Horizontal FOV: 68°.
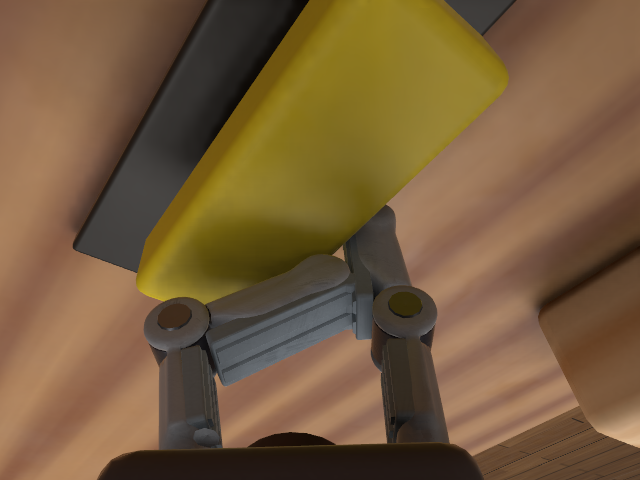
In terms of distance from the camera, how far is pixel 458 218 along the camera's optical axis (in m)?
0.17

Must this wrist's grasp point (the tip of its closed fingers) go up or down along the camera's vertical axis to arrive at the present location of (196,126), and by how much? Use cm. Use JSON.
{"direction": "up", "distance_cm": 3.5}

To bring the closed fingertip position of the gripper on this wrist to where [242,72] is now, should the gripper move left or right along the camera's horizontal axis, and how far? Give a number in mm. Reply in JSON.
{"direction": "left", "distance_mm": 18}

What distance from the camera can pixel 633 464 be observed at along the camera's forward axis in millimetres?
2587

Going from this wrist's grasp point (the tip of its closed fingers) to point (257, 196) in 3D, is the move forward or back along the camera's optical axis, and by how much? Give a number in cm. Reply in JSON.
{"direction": "back", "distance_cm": 2.5}

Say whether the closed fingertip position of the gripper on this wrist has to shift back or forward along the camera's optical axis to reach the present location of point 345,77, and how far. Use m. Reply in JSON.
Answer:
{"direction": "back", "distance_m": 0.041}

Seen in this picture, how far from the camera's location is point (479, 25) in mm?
117

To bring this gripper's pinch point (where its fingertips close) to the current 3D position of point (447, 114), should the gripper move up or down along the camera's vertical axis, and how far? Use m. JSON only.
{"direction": "up", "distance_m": 0.026}

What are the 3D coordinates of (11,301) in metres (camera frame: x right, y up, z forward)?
(-0.121, -0.024, 0.185)

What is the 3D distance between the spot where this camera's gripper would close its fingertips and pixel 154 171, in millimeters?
56

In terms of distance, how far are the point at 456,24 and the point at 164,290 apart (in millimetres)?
84

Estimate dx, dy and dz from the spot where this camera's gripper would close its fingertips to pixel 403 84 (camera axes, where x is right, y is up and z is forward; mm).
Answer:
(16, 30, -39)

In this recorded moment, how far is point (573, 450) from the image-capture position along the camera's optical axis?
2.36m

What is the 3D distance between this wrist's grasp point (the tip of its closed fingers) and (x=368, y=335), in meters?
0.03

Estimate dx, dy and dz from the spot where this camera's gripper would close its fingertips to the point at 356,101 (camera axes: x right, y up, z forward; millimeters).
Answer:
(8, 28, -38)

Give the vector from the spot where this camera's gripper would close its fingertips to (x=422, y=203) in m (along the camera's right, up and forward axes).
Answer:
(0.038, 0.016, 0.047)

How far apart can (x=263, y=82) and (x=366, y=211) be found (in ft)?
0.11

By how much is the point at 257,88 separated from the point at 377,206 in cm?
3.4

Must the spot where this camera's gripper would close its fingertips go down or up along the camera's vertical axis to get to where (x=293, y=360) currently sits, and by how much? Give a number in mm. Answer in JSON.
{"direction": "down", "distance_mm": 56}

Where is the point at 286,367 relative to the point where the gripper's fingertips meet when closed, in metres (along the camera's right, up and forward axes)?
(-0.015, -0.060, 0.116)
